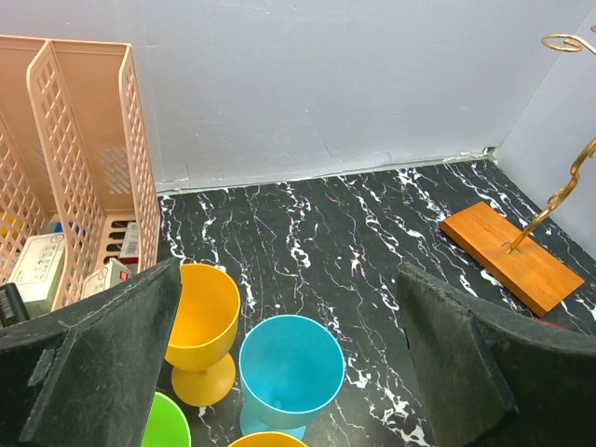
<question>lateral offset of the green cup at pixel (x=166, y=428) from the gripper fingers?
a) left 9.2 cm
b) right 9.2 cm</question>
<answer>a) left 9.2 cm</answer>
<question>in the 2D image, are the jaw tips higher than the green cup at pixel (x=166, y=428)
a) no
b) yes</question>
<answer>b) yes</answer>
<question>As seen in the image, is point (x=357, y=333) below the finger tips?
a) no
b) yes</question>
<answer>b) yes</answer>
